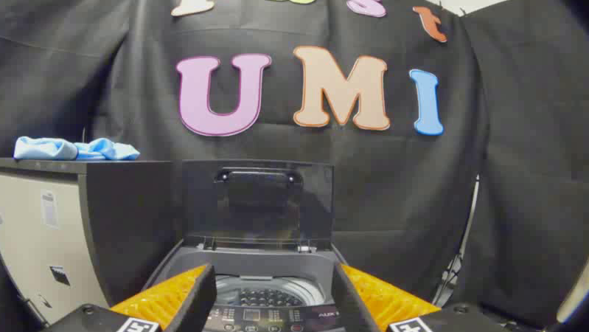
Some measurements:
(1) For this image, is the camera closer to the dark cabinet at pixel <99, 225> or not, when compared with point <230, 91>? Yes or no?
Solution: yes
